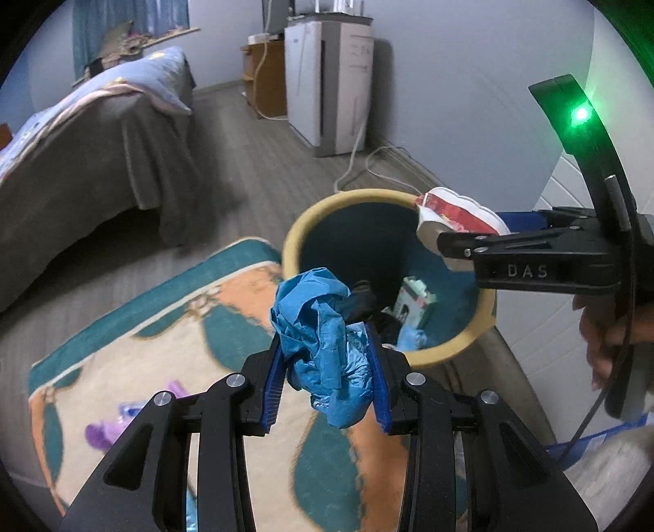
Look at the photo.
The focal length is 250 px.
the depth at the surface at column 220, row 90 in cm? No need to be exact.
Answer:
207 centimetres
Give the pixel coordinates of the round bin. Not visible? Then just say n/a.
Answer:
column 298, row 228
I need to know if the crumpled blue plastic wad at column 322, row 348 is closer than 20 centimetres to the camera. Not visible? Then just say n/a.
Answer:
yes
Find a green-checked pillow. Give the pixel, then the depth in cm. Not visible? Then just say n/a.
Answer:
n/a
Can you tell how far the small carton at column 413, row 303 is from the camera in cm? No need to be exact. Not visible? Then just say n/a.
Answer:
42 centimetres
